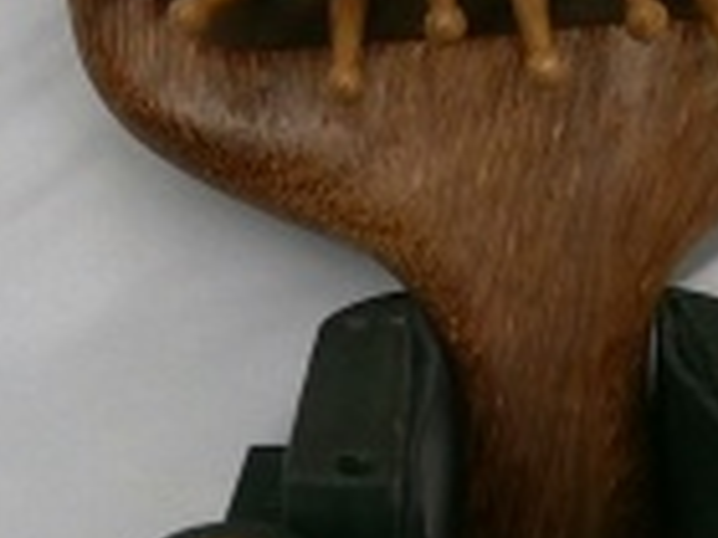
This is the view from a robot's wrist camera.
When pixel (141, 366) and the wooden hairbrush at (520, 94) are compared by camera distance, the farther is pixel (141, 366).
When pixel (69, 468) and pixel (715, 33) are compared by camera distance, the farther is pixel (69, 468).
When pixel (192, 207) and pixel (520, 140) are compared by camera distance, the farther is pixel (192, 207).
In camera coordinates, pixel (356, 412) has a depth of 7.8 centimeters.
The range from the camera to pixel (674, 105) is 8.5 centimeters.
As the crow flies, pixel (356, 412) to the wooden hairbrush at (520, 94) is 2.8 centimeters.
